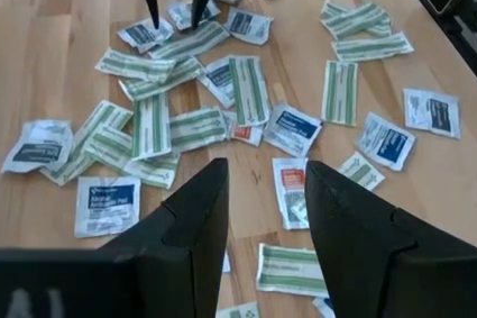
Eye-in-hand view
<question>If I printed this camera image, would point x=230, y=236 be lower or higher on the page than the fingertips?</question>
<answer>Lower.</answer>
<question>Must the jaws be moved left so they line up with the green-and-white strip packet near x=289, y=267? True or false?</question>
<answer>False.</answer>
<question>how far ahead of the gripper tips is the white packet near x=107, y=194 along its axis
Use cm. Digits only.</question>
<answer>16.1</answer>
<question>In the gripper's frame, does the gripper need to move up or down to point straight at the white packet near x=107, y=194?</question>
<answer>down</answer>
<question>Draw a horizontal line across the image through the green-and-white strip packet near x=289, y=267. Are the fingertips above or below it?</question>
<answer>Above.</answer>
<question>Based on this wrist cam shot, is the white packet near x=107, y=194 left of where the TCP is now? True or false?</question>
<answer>True.</answer>
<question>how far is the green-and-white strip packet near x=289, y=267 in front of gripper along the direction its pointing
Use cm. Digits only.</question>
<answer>12.2</answer>
